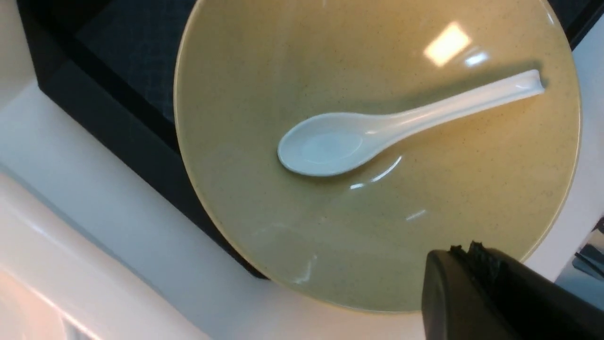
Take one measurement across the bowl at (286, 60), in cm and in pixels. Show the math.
Real size ~ 21.2 cm
Edges: (182, 156), (577, 156)
Apparent size = 577 - 182 = 395 px
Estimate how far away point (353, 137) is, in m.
0.282
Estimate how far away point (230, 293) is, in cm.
28.8
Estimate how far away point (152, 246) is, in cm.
28.1
